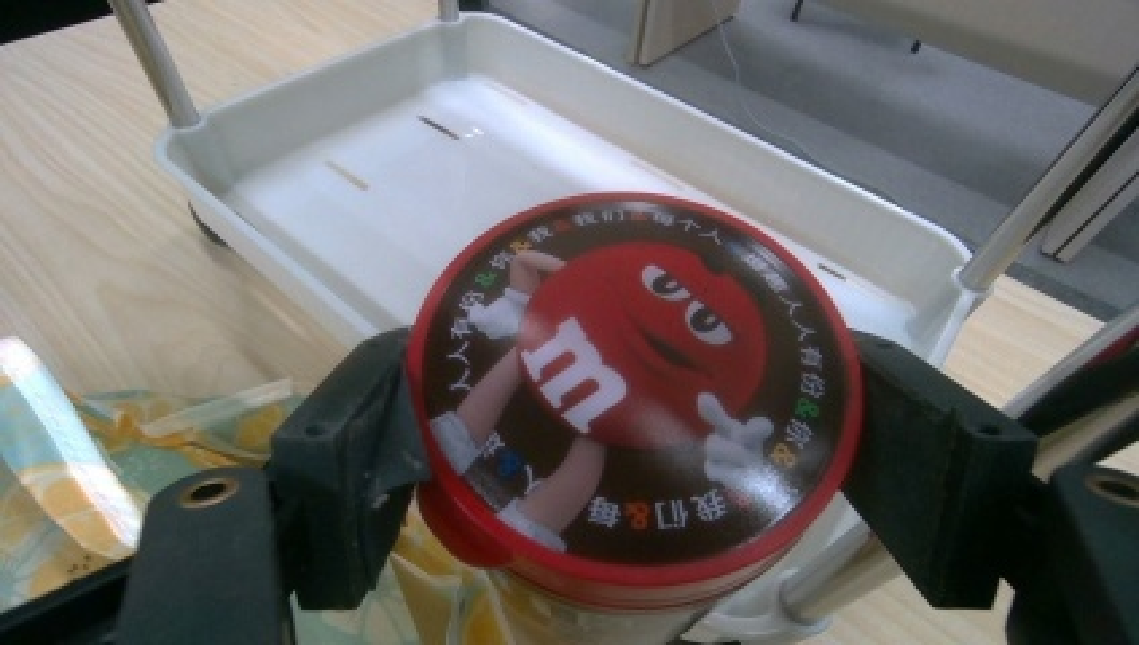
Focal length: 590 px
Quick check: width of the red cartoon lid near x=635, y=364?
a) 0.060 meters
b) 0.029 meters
a)
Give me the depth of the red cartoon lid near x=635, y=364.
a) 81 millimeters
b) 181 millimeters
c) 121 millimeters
a)
